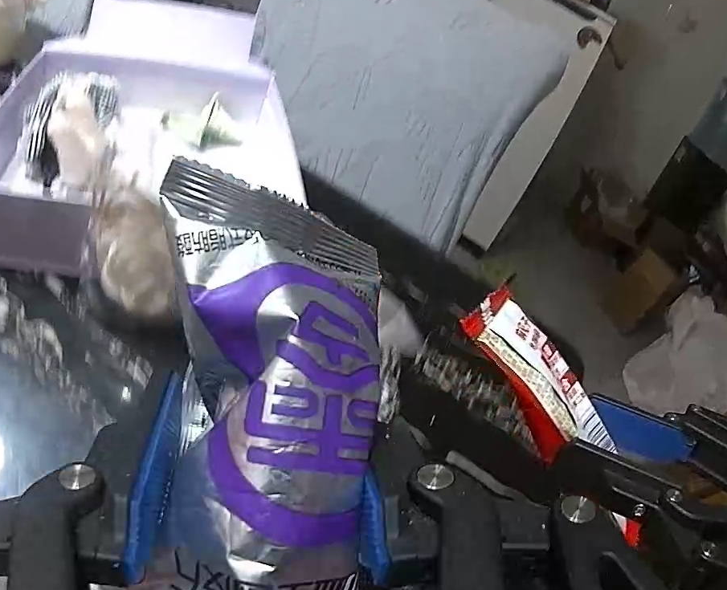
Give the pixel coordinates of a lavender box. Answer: (28, 226)
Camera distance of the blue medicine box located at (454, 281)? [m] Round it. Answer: I don't see a blue medicine box.
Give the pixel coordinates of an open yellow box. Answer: I can't answer that: there isn't an open yellow box in the photo.
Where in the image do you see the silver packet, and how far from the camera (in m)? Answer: (281, 419), 0.08 meters
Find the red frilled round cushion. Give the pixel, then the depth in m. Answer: There isn't a red frilled round cushion in this view.
